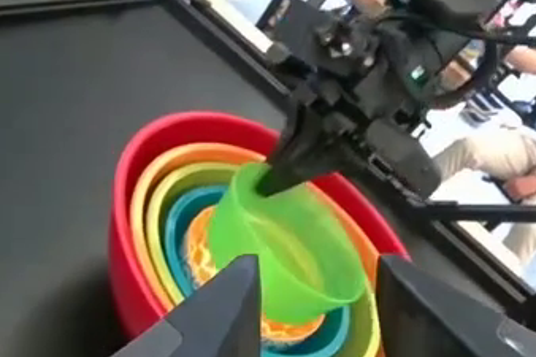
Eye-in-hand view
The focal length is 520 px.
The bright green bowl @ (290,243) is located 27.7 cm from the end effector's fingertips.
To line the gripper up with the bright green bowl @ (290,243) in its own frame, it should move 0.4 cm to the right and 11.2 cm down.
